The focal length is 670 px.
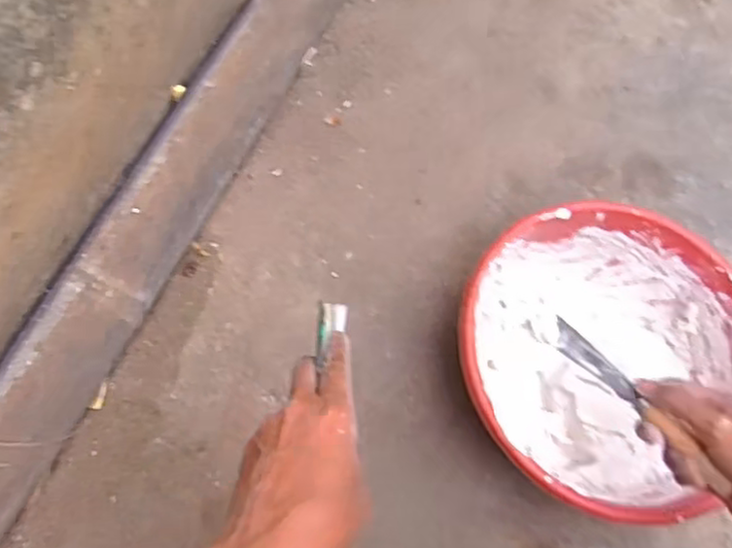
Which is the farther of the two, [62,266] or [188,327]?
[188,327]

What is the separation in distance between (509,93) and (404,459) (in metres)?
0.408

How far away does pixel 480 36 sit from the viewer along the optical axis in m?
0.784

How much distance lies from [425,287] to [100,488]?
368mm

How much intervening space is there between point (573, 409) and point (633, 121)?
1.109ft

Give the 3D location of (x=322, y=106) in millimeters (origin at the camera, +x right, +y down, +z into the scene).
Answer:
(-51, -189, 736)

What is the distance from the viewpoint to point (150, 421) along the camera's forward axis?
25.42 inches

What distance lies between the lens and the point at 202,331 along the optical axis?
66.7 cm

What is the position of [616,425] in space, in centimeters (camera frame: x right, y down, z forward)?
(21.7, 12.8, 66.6)

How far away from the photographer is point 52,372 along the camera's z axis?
22.22 inches

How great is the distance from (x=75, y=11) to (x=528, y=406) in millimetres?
527

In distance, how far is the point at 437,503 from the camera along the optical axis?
2.192 ft

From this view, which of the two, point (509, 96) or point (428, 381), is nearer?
point (428, 381)

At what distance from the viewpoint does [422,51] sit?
76.8cm

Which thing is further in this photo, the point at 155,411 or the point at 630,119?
the point at 630,119

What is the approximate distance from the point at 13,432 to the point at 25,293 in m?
0.115

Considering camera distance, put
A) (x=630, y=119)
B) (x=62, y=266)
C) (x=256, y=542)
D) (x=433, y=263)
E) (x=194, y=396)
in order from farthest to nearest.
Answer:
(x=630, y=119) > (x=433, y=263) > (x=194, y=396) > (x=62, y=266) > (x=256, y=542)

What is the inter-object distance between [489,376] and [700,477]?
0.636ft

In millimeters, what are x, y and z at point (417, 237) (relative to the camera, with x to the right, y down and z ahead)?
(50, -42, 724)

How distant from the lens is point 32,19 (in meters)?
0.364

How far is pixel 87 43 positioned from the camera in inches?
17.06

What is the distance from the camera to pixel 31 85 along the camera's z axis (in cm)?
39.8

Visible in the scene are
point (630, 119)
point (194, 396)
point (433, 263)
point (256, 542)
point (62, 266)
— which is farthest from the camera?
point (630, 119)
